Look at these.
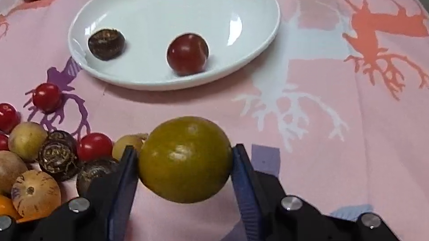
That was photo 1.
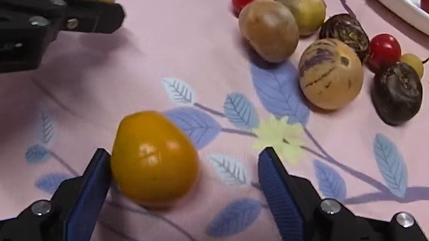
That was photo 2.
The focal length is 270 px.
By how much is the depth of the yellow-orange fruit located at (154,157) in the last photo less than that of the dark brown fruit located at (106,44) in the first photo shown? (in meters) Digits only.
0.188
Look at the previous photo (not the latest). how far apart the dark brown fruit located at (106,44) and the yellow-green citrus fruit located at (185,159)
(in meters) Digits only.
0.223
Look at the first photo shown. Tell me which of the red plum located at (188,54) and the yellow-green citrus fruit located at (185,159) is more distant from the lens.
red plum
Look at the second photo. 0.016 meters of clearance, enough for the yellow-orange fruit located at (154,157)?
no
